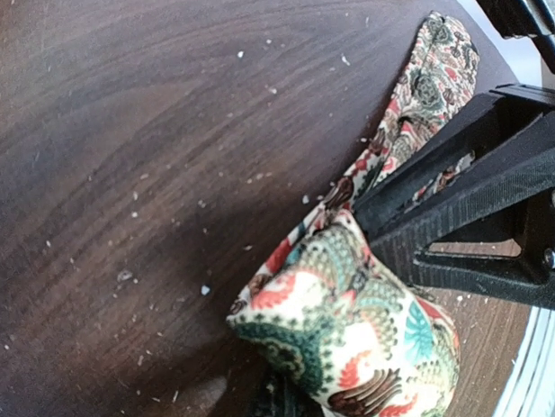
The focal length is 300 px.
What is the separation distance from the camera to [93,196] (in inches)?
3.63

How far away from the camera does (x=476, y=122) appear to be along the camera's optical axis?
0.09 metres

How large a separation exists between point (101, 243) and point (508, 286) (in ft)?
0.45

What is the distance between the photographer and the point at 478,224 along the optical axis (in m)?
0.11

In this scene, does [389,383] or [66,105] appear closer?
[389,383]

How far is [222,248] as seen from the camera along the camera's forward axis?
0.347 ft

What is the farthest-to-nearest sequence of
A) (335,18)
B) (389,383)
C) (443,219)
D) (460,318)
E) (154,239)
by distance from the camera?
(335,18) → (460,318) → (154,239) → (443,219) → (389,383)

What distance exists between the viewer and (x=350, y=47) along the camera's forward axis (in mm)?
171

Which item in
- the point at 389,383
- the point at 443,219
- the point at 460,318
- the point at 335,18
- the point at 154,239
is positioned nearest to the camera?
the point at 389,383

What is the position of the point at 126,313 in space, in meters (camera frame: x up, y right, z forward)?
(-0.034, -0.050, 0.087)

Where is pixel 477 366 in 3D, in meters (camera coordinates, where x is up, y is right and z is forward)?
(-0.096, 0.123, 0.141)

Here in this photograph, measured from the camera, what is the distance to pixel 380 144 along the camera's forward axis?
14.5 centimetres

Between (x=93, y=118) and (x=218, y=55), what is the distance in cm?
6.4

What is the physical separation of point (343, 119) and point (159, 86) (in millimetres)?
89

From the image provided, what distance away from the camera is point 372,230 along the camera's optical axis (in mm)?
113

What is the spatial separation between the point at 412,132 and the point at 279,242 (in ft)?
0.34

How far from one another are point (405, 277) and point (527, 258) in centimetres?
4.9

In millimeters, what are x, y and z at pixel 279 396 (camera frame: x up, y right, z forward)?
(-49, 0, 68)

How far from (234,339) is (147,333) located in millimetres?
30

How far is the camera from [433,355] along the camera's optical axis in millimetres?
60

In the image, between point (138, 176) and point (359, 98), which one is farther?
point (359, 98)

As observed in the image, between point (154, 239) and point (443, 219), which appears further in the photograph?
point (154, 239)

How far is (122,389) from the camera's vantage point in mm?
78
